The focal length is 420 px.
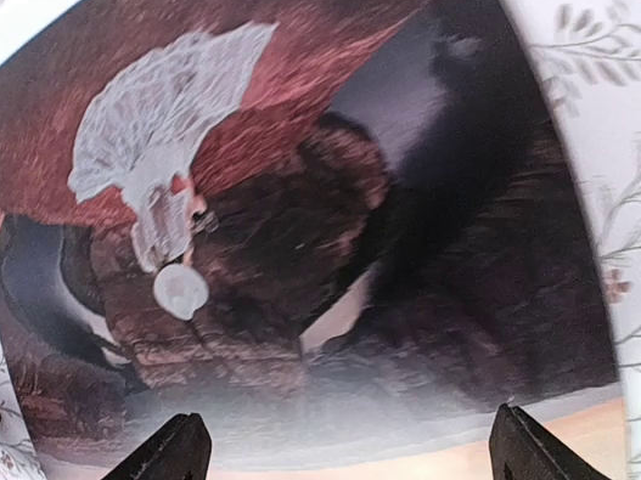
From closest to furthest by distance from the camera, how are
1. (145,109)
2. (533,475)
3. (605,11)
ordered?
(533,475)
(605,11)
(145,109)

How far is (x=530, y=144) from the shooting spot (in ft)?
0.414

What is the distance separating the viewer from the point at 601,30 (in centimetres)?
11.9

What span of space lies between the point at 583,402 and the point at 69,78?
0.272 meters

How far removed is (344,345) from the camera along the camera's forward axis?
5.57 inches

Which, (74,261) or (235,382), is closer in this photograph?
(235,382)

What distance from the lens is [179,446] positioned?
8.3 cm

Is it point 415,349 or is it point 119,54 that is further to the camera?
point 119,54

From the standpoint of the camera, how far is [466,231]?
13.2cm

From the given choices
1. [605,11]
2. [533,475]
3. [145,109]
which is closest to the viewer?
[533,475]

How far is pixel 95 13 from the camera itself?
17.6cm

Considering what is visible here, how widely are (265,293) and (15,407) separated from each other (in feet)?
0.651

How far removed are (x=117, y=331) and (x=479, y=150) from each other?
165 mm

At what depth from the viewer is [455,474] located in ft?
0.431

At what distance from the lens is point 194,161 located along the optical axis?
0.157 meters

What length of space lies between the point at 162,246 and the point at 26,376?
0.133m

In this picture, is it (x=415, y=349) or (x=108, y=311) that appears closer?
(x=415, y=349)

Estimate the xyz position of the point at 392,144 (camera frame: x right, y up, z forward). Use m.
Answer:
(0.024, 0.033, 0.138)

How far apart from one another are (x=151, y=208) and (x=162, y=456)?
111 millimetres

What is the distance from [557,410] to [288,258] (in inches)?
4.38

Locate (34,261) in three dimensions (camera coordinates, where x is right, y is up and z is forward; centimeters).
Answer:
(-15.0, -1.3, 18.3)

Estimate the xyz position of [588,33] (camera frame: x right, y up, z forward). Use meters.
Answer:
(0.101, 0.078, 0.121)

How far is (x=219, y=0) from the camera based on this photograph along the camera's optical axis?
0.155 m
